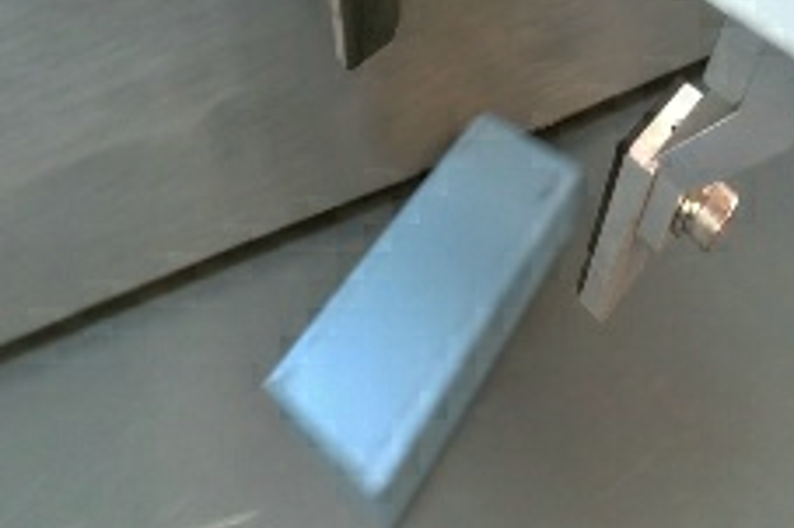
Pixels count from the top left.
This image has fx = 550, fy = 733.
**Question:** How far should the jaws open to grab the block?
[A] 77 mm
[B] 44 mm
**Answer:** B

